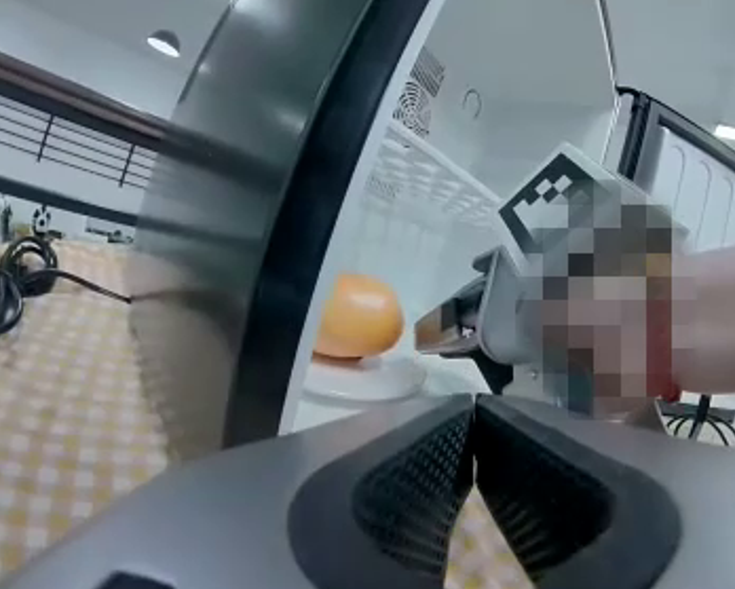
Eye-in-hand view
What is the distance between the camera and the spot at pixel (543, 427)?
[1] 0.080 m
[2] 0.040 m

1

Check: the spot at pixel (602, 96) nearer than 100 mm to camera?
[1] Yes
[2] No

2

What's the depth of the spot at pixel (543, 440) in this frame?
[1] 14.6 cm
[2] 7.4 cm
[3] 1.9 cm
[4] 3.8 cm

2

